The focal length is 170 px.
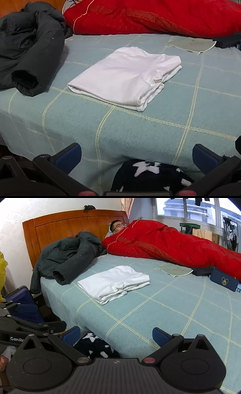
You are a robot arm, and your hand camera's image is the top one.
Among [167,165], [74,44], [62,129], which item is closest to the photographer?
[167,165]

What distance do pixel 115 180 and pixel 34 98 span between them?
11.62 inches

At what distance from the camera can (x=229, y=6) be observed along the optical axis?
74.5cm

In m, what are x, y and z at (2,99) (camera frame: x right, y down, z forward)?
(-0.384, 0.001, 0.458)

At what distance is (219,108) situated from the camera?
32.4 cm

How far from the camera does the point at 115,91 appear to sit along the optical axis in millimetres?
374

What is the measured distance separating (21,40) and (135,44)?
1.531ft

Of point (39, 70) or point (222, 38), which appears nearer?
point (39, 70)

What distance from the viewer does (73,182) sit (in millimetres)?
68

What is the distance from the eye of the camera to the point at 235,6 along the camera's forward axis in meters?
0.759

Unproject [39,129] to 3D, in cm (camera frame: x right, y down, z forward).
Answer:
(-20.7, 7.7, 39.8)

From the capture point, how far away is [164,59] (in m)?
0.471

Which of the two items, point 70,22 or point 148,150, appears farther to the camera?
point 70,22

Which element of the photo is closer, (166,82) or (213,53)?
(166,82)

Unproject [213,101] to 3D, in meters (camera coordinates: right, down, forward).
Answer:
(0.206, 0.006, 0.345)

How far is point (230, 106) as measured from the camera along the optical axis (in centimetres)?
32.4

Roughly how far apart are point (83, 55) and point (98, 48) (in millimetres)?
89

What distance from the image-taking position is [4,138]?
54.8 centimetres

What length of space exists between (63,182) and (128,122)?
26.4 cm

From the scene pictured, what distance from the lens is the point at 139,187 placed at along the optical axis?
0.258 metres

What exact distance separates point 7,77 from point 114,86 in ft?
1.217

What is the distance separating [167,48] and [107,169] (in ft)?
1.656

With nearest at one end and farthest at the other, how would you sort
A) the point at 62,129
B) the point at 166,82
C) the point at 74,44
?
the point at 62,129 < the point at 166,82 < the point at 74,44
